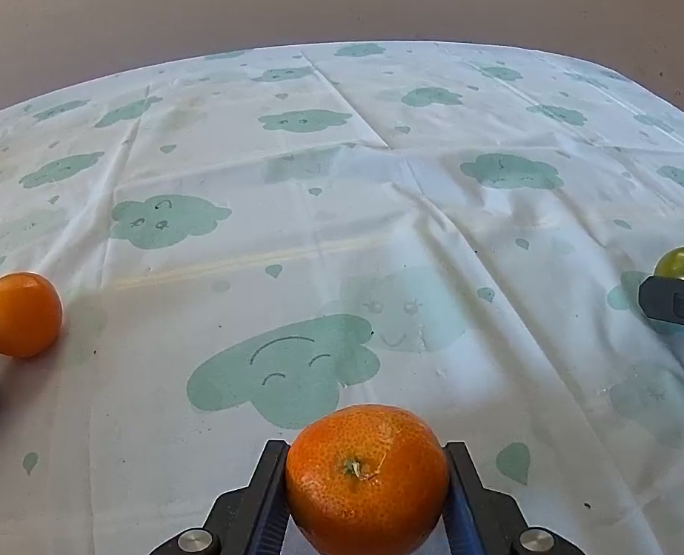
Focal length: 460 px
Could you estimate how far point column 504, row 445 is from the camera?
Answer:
Estimated at 5 inches.
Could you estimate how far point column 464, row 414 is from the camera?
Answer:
Estimated at 6 inches.
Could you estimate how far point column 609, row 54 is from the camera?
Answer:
Estimated at 33 inches.
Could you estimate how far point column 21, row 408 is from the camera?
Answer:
Estimated at 5 inches.
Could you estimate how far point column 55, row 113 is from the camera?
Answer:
Estimated at 16 inches.
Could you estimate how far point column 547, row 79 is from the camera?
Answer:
Estimated at 18 inches.
